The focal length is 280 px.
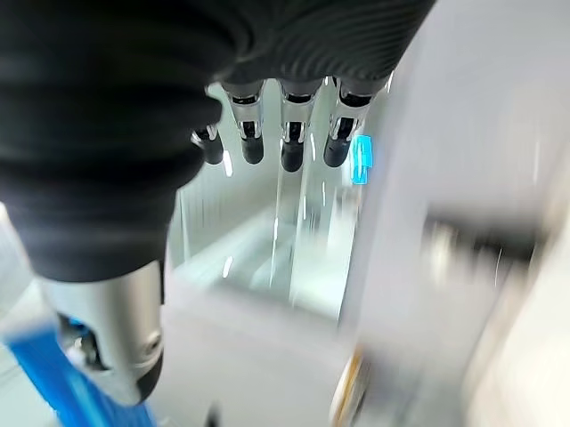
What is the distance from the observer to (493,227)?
543mm

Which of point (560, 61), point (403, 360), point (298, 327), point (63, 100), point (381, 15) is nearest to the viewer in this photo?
point (63, 100)

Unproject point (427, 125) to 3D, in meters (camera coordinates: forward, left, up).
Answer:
(0.522, -0.288, 0.187)

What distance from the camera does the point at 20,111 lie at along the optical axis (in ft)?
0.15

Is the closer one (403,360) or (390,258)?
(390,258)

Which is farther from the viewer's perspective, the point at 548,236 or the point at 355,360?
the point at 355,360

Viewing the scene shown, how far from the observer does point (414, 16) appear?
0.240 ft

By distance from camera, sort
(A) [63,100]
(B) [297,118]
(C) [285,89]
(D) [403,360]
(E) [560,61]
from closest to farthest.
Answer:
(A) [63,100] < (C) [285,89] < (B) [297,118] < (E) [560,61] < (D) [403,360]

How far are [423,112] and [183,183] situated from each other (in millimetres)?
576

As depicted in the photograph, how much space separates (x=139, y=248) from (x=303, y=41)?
0.07 metres

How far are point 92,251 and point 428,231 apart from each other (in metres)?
0.65

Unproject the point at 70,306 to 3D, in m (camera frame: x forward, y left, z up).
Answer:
(0.067, 0.048, -0.019)

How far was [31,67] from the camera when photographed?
41mm

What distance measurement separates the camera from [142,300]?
0.242ft

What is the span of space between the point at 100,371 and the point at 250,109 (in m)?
0.14

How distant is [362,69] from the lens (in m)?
0.09

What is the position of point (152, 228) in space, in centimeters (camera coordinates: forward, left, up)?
(6.7, 2.8, 0.0)

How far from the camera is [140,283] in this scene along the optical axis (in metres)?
0.07

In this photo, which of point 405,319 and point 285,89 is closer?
point 285,89

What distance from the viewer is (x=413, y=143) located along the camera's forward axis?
0.54 m

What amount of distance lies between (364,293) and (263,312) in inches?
14.52

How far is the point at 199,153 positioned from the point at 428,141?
576 mm

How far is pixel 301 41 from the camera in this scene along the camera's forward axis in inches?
2.96
